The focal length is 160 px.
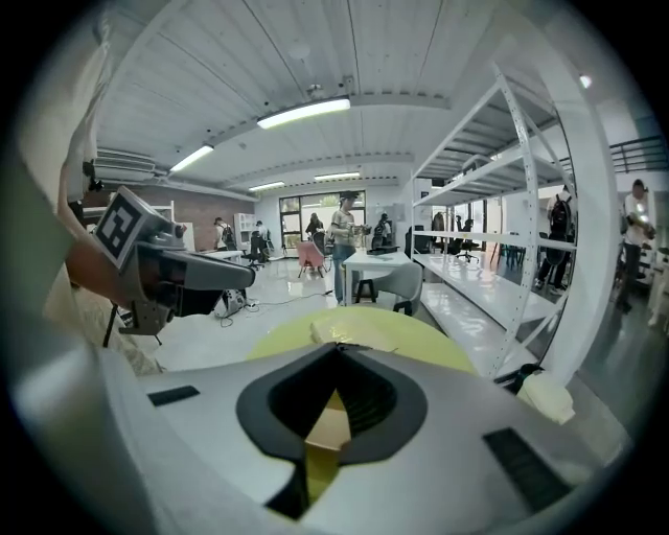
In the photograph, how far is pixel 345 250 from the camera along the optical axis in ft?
6.551

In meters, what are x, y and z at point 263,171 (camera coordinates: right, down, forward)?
(-1.993, -2.511, 3.813)

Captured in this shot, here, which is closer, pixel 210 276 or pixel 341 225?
pixel 210 276

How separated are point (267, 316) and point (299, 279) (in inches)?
62.51

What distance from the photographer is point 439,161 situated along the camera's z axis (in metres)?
1.441

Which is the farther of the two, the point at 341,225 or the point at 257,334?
the point at 341,225

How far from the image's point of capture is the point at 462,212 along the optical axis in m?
4.925

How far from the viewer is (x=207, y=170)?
3064 millimetres

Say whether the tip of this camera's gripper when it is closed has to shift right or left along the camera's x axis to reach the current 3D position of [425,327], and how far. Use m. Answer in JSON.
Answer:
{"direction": "right", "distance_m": 0.318}

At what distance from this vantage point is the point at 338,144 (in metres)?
2.880

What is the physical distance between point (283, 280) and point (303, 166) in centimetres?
288.7

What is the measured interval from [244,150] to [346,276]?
3.424 meters

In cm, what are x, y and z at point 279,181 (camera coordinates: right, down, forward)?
(-163.2, -235.7, 415.9)

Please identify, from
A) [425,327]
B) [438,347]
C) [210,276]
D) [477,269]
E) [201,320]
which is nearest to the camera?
[210,276]

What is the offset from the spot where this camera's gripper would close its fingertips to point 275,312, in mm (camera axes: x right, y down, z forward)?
(-807, 637, 1892)

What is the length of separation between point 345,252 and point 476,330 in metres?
1.662

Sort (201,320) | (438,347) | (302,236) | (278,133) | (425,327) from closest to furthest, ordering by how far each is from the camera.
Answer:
(438,347) → (425,327) → (201,320) → (278,133) → (302,236)

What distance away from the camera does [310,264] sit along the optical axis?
3556mm

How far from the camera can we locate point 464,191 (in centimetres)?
119.4

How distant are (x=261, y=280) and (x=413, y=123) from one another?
4321 mm

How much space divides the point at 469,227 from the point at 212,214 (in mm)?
6879

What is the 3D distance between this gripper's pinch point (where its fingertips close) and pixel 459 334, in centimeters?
158.9

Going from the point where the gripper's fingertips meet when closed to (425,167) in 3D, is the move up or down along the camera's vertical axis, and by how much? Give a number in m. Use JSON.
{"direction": "up", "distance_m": 1.251}

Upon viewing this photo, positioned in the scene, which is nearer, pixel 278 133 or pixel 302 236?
pixel 278 133

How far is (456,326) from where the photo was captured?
122.2cm

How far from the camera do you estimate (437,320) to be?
55.18 inches

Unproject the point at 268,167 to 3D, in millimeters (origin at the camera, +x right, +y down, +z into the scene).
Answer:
(-1811, -2535, 3671)
